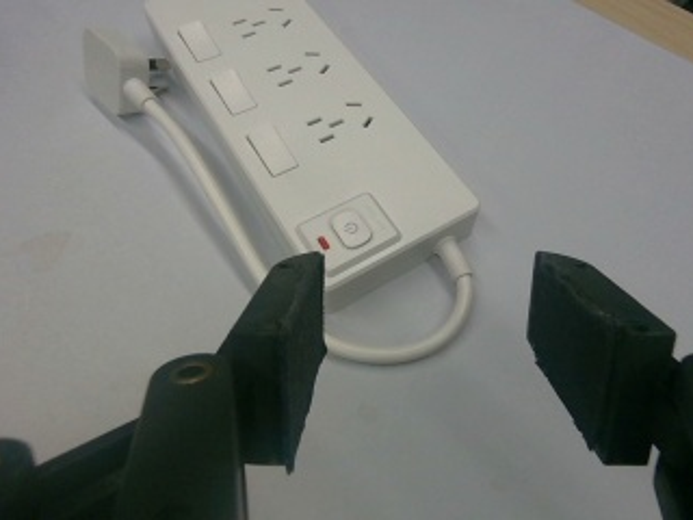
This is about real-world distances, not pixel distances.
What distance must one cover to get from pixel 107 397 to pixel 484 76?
0.267 metres

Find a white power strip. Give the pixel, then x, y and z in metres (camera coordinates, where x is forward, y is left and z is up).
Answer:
[306,120], at (0.233, 0.019, 0.069)

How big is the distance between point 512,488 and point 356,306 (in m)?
0.098

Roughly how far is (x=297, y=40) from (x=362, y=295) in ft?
0.493

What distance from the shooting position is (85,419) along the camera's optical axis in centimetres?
19.3

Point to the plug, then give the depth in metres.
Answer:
[113, 72], 0.243 metres

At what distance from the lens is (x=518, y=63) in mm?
296

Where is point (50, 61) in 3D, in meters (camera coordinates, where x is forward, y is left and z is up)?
(0.289, 0.172, 0.116)

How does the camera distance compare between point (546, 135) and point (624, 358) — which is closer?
point (624, 358)

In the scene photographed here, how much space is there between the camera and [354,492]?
0.180m

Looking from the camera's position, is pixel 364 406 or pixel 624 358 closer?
pixel 624 358

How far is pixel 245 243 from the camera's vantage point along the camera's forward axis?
21.2 cm

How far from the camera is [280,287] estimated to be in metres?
0.088

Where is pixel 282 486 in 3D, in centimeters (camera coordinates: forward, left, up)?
(18.1, 2.4, -8.6)

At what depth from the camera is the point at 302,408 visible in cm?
8.2

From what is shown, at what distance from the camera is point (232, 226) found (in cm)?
21.4

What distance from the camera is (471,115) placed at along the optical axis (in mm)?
274

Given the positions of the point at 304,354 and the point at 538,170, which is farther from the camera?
the point at 538,170

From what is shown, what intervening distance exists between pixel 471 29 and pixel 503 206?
0.146m
